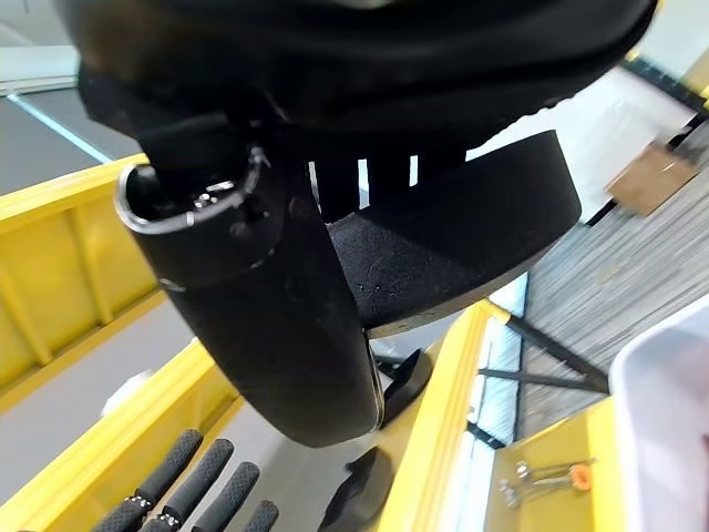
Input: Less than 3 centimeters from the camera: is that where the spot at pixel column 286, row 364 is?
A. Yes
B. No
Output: B. No
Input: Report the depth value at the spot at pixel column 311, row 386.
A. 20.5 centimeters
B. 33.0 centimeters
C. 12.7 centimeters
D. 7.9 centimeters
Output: D. 7.9 centimeters
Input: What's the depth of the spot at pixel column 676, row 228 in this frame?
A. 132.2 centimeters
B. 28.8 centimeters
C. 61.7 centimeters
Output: A. 132.2 centimeters
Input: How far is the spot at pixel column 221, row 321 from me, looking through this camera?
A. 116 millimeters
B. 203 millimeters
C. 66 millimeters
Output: C. 66 millimeters
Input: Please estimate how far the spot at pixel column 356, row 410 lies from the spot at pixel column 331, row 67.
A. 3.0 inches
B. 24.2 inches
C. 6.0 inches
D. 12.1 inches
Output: A. 3.0 inches
